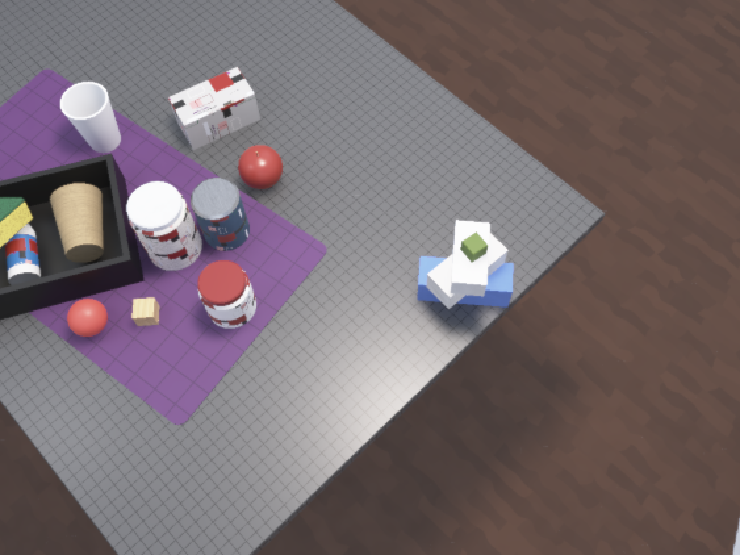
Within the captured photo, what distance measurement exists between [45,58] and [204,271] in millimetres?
614

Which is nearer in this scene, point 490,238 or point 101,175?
point 490,238

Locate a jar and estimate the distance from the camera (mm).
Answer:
[164,225], 1156 mm

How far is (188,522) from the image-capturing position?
1.113m

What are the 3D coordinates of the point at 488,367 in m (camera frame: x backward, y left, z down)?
(-2.103, -0.310, 0.235)

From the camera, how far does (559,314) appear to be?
2.162 m

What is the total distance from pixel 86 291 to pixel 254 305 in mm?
263

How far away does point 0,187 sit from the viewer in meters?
1.267

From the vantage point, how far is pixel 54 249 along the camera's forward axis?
1.295m

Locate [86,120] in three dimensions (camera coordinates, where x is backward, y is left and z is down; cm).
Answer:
(-127.7, 45.2, -25.1)

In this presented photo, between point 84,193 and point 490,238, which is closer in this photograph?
point 490,238

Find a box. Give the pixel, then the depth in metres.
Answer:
[214,108], 1.326 metres

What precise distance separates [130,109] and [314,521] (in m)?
1.069

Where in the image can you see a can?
(220, 213)

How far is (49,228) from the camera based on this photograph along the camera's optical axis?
4.304ft

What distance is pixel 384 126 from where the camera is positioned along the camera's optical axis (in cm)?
139.1

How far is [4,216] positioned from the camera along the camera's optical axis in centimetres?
121.0

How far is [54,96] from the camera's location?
1.432 m

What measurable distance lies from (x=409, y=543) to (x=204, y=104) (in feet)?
3.779
